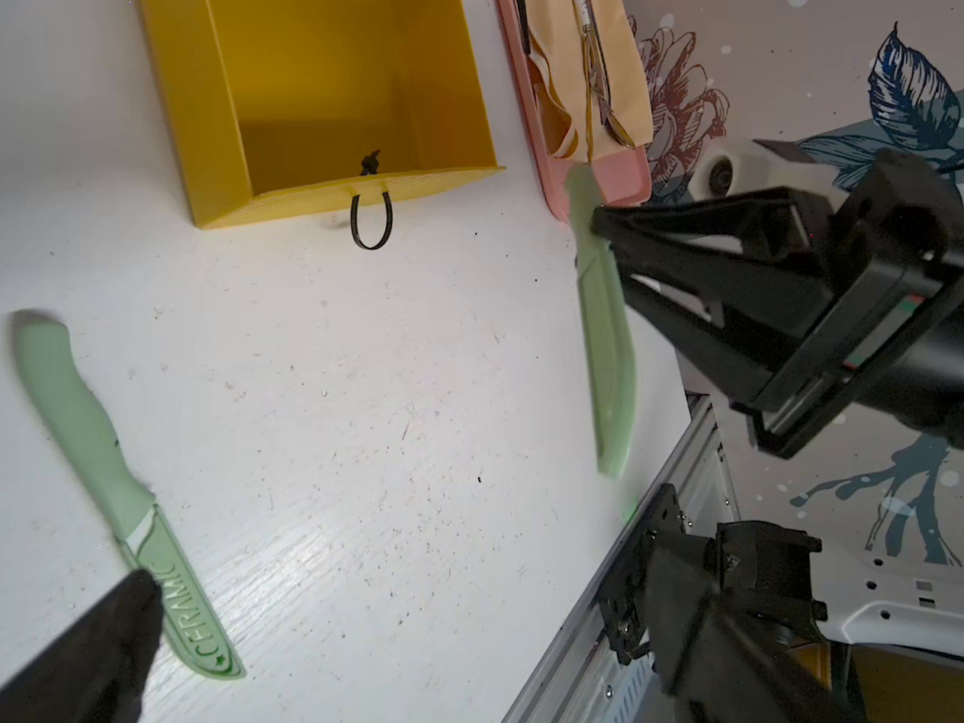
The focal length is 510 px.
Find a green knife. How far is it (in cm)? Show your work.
Location: (72, 412)
Endpoints: (21, 311), (212, 676)
Size in the image = √((212 − 21)² + (676 − 311)²) = 412 px
Physical size ≈ 16.7 cm
Depth = focal length × physical size / size in the image = 510 × 16.7 / 412 = 20.7 cm
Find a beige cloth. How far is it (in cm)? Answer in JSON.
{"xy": [560, 82], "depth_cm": 53.3}
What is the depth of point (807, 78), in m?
0.61
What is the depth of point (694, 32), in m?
0.67
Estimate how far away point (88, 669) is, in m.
0.07
